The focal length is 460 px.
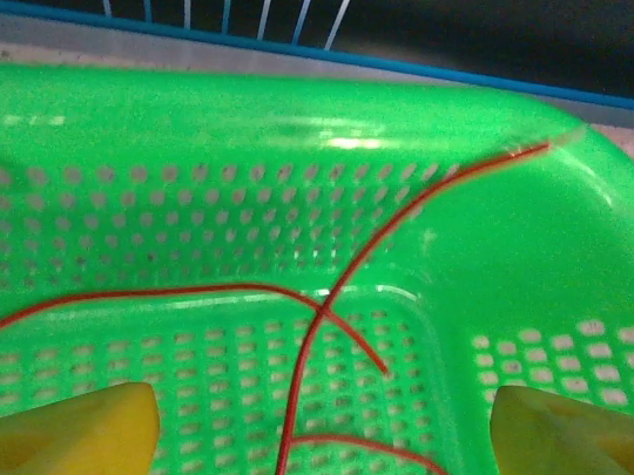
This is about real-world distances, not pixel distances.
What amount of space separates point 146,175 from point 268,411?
0.104m

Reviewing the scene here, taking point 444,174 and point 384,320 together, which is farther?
point 384,320

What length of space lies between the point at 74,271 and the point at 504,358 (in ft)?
0.522

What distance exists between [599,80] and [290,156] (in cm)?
27.5

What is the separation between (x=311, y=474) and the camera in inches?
6.68

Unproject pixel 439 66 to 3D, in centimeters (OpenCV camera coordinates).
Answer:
(7.3, -10.2, 27.1)

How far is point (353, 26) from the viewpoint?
0.237m

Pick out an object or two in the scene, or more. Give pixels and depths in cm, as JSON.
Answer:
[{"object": "green basket", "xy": [295, 92], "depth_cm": 10.9}]

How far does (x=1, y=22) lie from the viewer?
0.676ft

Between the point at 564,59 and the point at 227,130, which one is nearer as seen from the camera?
the point at 227,130

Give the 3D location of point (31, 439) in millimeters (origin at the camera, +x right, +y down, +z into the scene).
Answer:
(-45, 32, 70)

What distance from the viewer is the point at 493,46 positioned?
25.9cm

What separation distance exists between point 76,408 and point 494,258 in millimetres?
134

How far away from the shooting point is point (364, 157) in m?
0.121

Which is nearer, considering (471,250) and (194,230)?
(194,230)

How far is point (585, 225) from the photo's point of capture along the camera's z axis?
136 millimetres

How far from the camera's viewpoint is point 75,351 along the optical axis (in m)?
0.161

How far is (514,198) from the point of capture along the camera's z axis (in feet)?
0.461
